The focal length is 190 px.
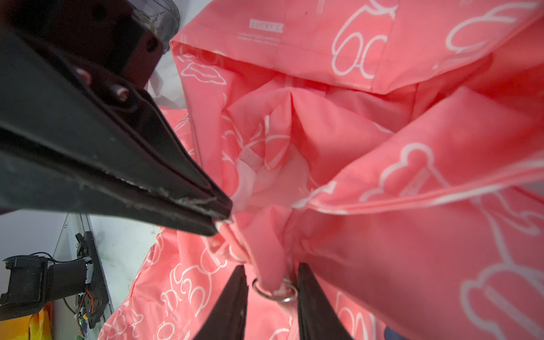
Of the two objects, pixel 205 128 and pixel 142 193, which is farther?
pixel 205 128

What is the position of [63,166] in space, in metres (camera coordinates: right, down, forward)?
(-0.064, 0.000, 0.059)

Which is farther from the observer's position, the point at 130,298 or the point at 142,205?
the point at 130,298

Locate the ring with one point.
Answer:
(275, 294)

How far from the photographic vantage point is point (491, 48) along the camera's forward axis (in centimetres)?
8.6

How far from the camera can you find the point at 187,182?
0.074 metres

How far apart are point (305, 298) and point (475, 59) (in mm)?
126

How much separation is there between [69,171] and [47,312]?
2.675 ft

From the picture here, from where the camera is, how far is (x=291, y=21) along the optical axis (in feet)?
0.467

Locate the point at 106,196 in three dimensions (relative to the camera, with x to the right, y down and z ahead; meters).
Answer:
(-0.054, 0.009, 0.063)

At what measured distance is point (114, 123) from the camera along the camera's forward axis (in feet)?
0.200

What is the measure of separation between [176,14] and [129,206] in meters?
0.436

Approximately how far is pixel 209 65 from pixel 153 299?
267 millimetres

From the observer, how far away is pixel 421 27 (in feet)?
0.336

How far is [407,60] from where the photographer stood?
10.8 cm

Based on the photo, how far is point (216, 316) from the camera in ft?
0.212

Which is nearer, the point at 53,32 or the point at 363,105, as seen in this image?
the point at 53,32

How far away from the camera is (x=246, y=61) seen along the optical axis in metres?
0.153
